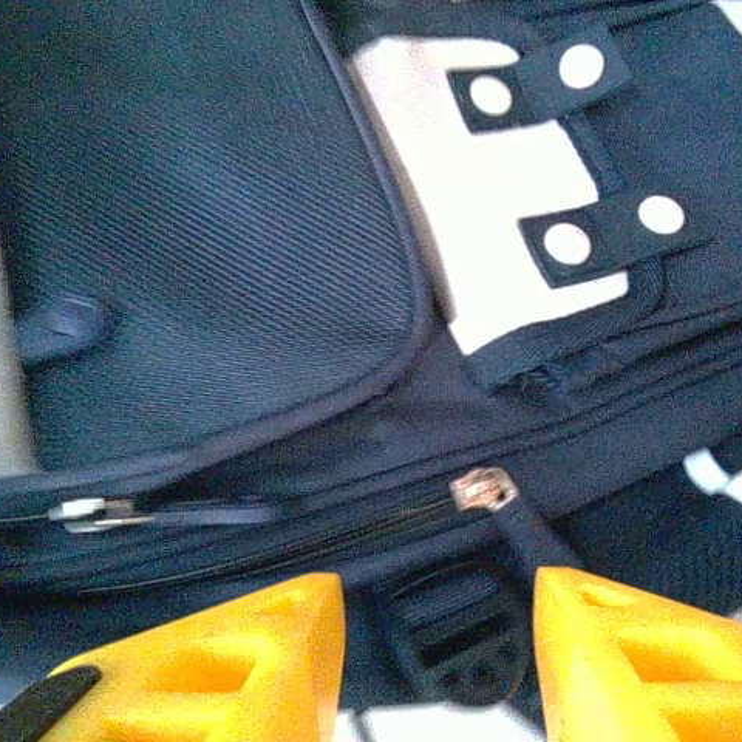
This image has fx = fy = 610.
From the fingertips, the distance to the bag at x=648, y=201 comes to 15cm.
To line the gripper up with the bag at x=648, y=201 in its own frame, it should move 7cm right and 4cm up.
